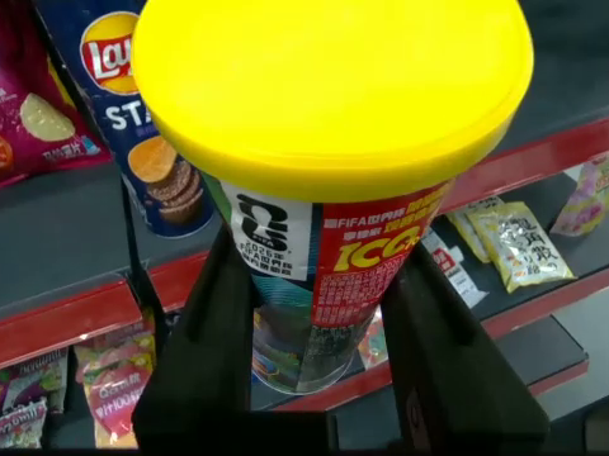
How far does the camera sit from the spot at x=61, y=223 in millimeters? No need to be exact. The spot at x=61, y=223 sits about 366 mm away.
Which is nearer in depth, the spot at x=74, y=61 or the spot at x=178, y=184? The nearer one is the spot at x=74, y=61.
Would the spot at x=600, y=281 be more than 1200 mm from the camera in this shot? (yes/no) no
Please tell me the depth of the spot at x=3, y=357 as seen from the camera. Measure in millimeters. No need to be exact. 308 mm, roughly.
